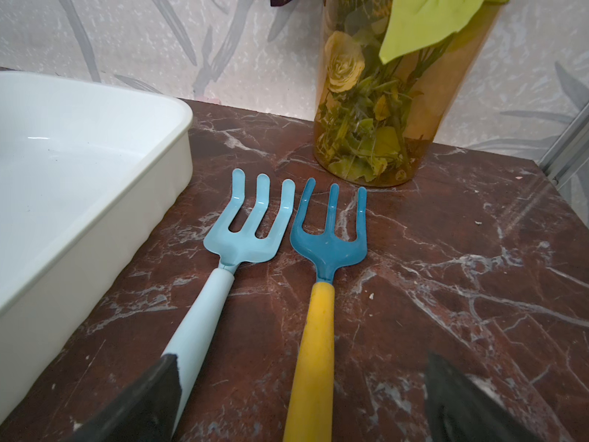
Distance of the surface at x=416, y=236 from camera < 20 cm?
No
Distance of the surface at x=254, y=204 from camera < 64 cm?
Yes
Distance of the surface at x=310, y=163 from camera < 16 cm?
No
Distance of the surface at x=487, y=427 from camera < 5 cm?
No
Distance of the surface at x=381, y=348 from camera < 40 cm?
Yes
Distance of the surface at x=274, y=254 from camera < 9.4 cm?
No
